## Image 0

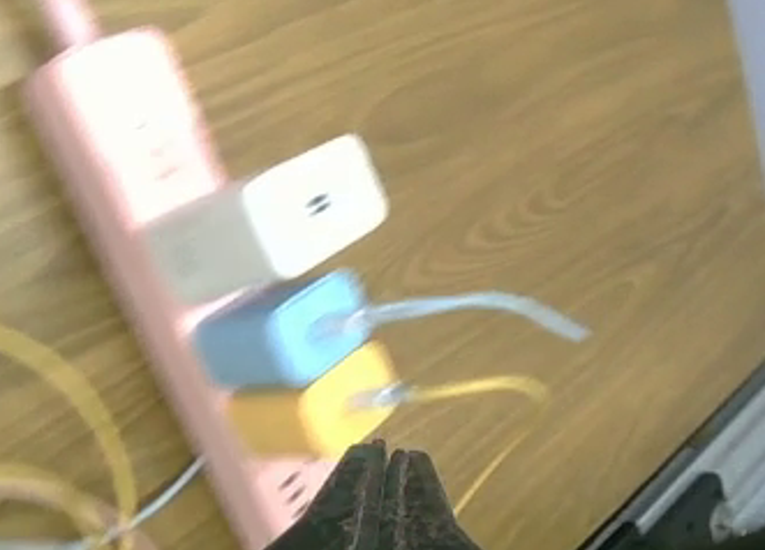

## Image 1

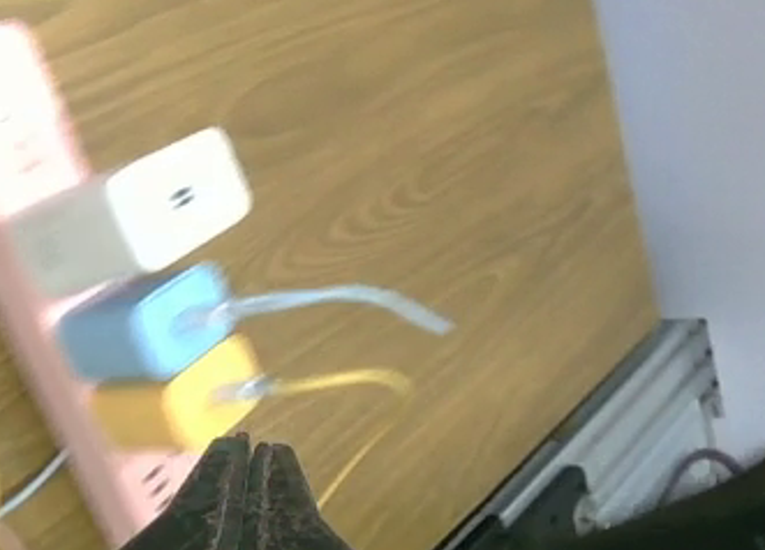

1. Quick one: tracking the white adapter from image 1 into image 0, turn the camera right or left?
right
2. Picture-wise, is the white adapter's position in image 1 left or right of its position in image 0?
left
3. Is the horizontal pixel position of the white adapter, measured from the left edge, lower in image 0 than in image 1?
no
